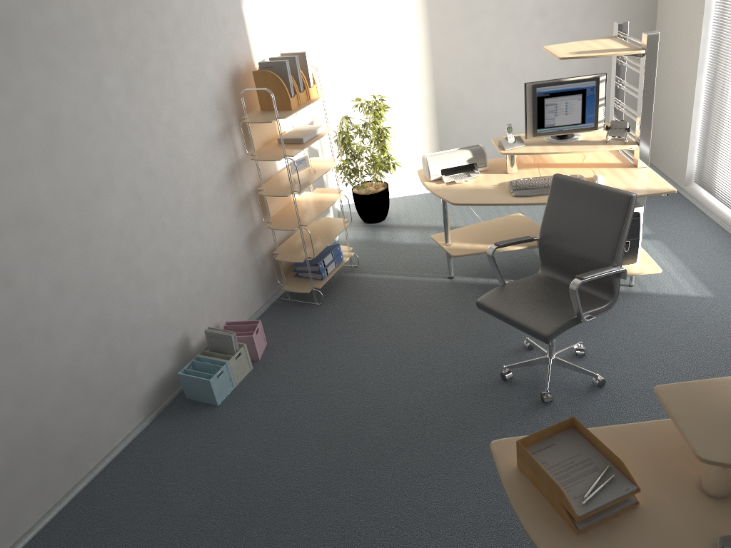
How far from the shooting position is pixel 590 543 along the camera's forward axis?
182cm

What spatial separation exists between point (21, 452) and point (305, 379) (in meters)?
1.55

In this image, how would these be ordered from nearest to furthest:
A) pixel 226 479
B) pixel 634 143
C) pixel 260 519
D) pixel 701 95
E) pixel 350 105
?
pixel 260 519 → pixel 226 479 → pixel 634 143 → pixel 701 95 → pixel 350 105

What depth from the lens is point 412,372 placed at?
3.78 metres

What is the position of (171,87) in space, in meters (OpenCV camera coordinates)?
(-1.11, -1.07, 3.63)

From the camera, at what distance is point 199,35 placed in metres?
3.79

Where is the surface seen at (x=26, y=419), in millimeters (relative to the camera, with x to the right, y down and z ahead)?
(-1616, 693, 3020)

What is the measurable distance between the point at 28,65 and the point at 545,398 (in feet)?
9.80

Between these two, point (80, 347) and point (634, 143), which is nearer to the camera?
point (80, 347)

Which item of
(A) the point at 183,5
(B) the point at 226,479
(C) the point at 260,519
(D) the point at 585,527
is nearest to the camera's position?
(D) the point at 585,527

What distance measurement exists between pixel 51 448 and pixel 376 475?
1626 millimetres

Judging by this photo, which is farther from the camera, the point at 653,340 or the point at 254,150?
the point at 254,150

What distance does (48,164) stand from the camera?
2.98 meters

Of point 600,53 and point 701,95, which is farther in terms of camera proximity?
point 701,95

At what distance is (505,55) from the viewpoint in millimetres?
5566

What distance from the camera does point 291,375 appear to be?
3916 millimetres

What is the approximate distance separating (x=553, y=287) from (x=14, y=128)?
9.04 feet

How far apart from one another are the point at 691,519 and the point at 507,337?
213cm

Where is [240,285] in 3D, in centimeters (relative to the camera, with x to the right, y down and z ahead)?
(-87, 8, 439)

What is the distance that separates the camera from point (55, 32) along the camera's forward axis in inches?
116

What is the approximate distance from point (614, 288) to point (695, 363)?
744mm

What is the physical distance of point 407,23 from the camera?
5.42 metres

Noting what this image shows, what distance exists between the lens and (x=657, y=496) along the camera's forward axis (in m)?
1.92
